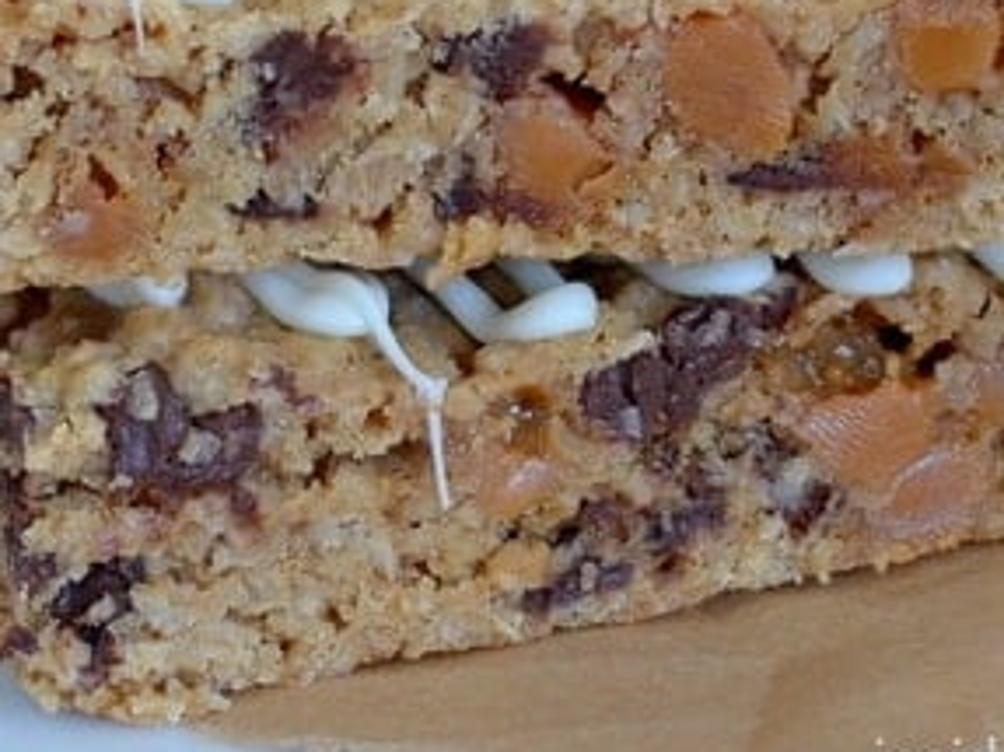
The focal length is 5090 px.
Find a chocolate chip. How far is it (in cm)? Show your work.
Position in the image: (680, 365)
Edge pixels: (596, 424), (788, 288)
Apparent span = √((788 - 596)² + (424 - 288)²) = 235 px
True span ≈ 1.7 cm
Depth = focal length · true span / apparent span = 5090 · 1.7 / 235 = 36.8 cm
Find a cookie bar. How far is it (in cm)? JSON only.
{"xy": [578, 428], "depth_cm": 36.6}
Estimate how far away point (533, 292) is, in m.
0.366
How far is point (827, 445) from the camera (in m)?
0.372
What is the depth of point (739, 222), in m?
0.361
